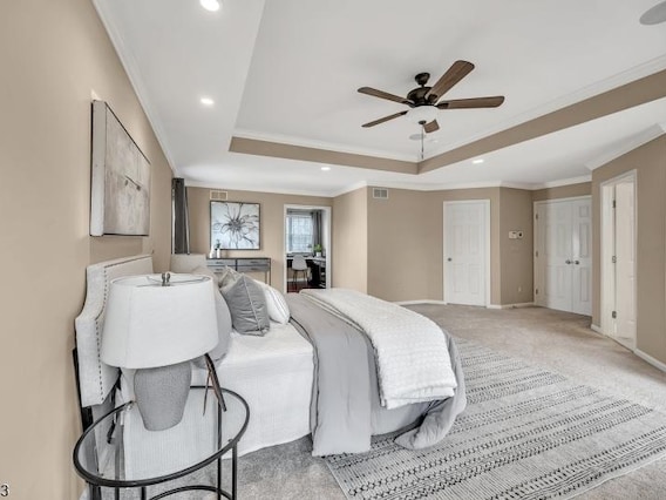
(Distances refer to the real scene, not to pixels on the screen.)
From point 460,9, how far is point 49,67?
2.19m

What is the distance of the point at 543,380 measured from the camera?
2.67 metres

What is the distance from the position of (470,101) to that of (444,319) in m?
3.25

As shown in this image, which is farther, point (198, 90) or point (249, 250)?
point (249, 250)

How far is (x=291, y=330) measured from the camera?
1.95 m

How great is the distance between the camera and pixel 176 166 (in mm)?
4402

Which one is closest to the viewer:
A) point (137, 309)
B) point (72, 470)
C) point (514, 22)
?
point (137, 309)

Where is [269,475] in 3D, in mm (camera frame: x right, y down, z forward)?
(-327, 1144, 1508)

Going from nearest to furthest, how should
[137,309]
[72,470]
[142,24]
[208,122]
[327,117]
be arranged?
[137,309]
[72,470]
[142,24]
[208,122]
[327,117]

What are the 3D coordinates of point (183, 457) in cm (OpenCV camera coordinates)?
(-61, 84, 119)

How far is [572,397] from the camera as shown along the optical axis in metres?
2.40

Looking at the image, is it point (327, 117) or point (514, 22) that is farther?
point (327, 117)

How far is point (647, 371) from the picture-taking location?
9.61 feet

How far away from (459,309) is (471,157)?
8.78 feet

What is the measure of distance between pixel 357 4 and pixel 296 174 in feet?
10.6

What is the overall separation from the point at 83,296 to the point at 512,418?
2.62 m

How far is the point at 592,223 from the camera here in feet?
14.4

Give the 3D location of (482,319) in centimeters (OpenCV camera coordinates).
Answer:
(231, 108, 475)

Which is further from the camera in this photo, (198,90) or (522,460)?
(198,90)

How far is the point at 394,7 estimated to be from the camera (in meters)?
1.90

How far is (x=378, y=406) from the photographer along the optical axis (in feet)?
5.84

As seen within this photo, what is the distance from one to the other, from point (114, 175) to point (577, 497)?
276 cm

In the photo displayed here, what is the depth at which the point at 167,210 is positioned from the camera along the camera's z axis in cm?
375
